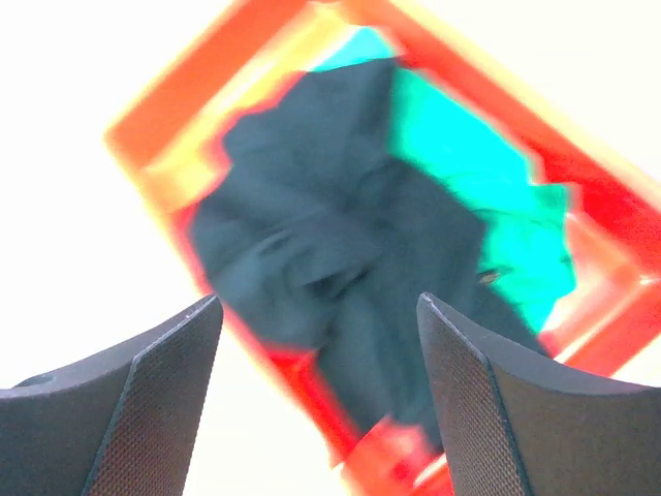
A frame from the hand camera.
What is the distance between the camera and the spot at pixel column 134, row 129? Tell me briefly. Maybe 0.384 meters.
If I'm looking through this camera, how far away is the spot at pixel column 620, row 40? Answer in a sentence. It's roughly 0.297 meters from the lens.
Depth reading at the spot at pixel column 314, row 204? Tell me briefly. Maybe 0.310 meters.
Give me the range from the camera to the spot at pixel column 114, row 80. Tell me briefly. Roughly 0.357 meters from the viewpoint.
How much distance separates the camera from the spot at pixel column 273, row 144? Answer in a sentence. The camera is 0.332 meters from the spot at pixel column 273, row 144.
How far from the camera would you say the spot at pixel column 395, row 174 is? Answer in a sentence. It's 0.321 meters away.
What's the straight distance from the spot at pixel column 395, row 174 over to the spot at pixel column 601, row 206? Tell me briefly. Approximately 0.150 meters.
